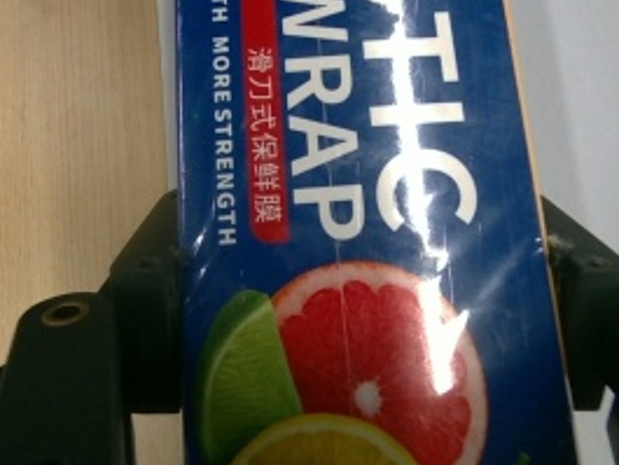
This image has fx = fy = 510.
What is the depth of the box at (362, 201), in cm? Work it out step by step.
Physical span ~ 4.4 cm
Endpoints: (180, 205), (535, 199)
Span in pixels = sqrt((535 - 180)**2 + (205 - 199)**2) = 355 px
Distance = focal length * physical span / span in pixels = 510 * 4.4 / 355 = 6.3 cm
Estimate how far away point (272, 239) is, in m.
0.06
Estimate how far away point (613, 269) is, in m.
0.07
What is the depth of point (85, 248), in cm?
17.2
